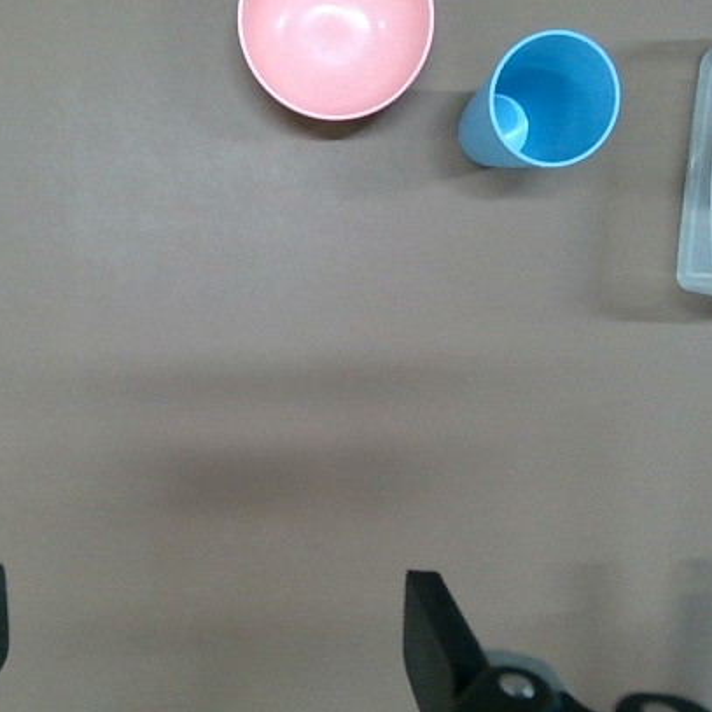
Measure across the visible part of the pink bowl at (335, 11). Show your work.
True size ≈ 13.4 cm
Edges: (238, 18), (432, 18)
Size in the image = 432 - 238 = 194 px
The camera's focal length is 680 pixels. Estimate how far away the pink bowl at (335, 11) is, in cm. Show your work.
Depth = focal length * true size / size in the image = 680 * 13.4 / 194 = 47.0 cm
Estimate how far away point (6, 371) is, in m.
0.540
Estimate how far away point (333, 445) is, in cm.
55.2
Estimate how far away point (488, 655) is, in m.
0.577
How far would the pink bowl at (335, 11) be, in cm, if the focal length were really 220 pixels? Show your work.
Depth = focal length * true size / size in the image = 220 * 13.4 / 194 = 15.2 cm
